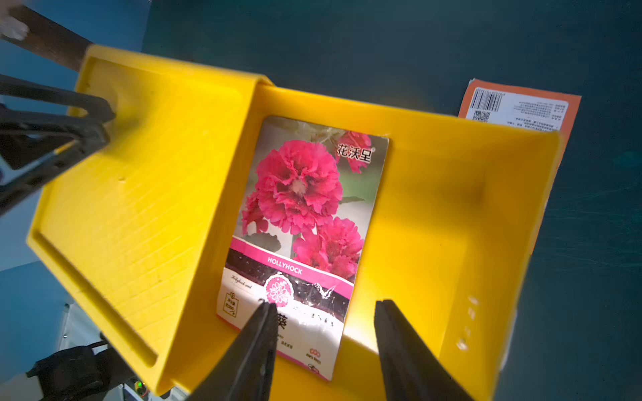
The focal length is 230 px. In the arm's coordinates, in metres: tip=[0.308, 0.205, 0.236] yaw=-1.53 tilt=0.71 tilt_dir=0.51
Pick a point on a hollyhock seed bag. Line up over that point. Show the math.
Hollyhock seed bag: pixel (302, 208)
Spot straight below the gripper: (367, 281)
Offset right in the image ≈ -0.044 m
Offset up in the image ≈ 0.050 m
Image right, in the arm's axes = (cos(yaw), sin(yaw)) = (cos(-1.53), sin(-1.53)) = (0.041, -0.999)
Image up, in the arm's axes = (-sin(yaw), cos(yaw)) = (0.999, 0.041)
Move = offset right × image right + offset up × image up = -0.044 × (0.041, -0.999) + 0.050 × (0.999, 0.041) = (0.048, 0.046) m
Target = tip + move = (0.308, 0.205) + (0.048, 0.046) = (0.356, 0.251) m
Length of the move = √(0.048² + 0.046²) = 0.066 m
Lined up before the move (within 0.02 m)? 0.066 ≥ 0.02, so no
